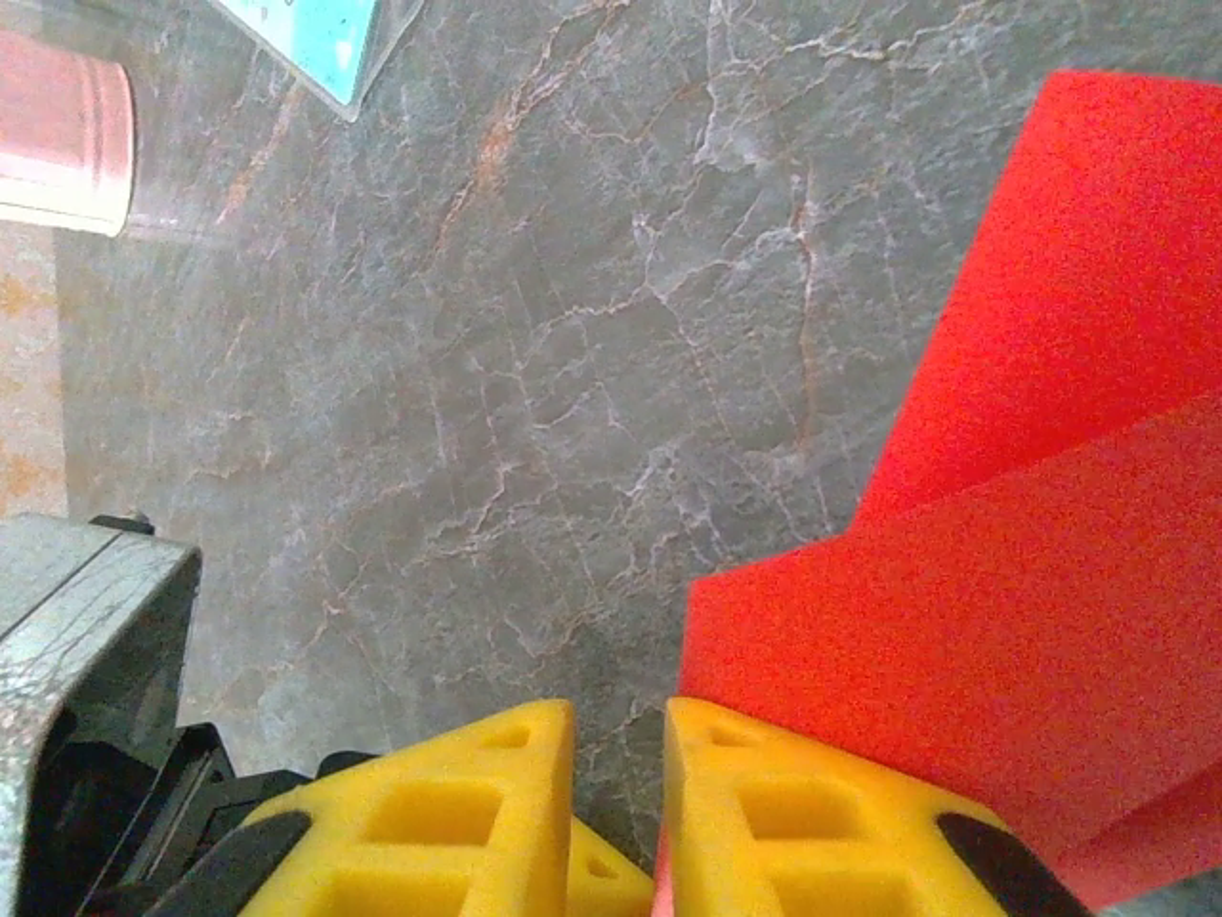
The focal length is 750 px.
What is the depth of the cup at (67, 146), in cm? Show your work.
Physical size ~ 8.5 cm
Endpoints: (67, 52), (67, 228)
Apparent size = 228 - 52 = 176 px
Depth = focal length * physical size / apparent size = 750 * 8.5 / 176 = 36.2 cm
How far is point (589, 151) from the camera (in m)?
0.146
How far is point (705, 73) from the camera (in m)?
0.126
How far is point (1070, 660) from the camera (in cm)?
6.9
